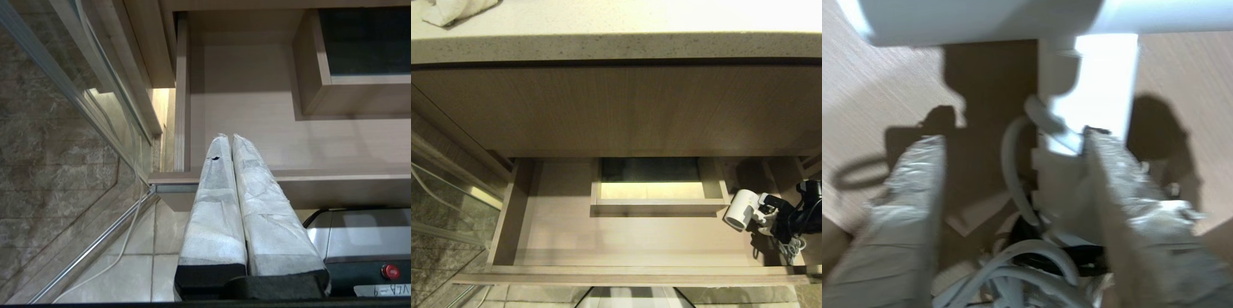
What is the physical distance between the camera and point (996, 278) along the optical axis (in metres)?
0.150

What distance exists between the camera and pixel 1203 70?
0.163 meters

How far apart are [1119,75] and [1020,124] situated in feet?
0.155

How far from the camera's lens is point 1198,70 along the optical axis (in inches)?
6.41

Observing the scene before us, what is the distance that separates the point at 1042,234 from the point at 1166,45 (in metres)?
0.093

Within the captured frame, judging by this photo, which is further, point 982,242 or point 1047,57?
point 982,242

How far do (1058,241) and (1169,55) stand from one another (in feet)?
0.294

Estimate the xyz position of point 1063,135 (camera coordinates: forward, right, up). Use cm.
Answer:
(13.1, 1.2, 0.7)

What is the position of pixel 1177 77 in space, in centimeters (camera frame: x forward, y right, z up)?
(16.4, 6.3, 3.2)

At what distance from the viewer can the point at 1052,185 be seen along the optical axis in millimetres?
139

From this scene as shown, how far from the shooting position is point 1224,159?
18.3cm

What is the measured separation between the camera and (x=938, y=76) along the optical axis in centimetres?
15.6

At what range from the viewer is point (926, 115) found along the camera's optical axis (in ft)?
0.534

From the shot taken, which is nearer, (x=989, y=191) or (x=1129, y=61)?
(x=1129, y=61)

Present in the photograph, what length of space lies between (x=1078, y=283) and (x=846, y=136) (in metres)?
0.121

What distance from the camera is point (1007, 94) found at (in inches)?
6.50

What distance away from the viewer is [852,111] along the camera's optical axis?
0.155m

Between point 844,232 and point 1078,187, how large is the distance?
13.0 cm

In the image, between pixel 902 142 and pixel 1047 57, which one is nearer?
pixel 1047 57

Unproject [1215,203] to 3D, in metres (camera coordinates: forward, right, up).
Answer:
(0.196, 0.096, -0.026)

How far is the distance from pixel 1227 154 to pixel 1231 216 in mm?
40
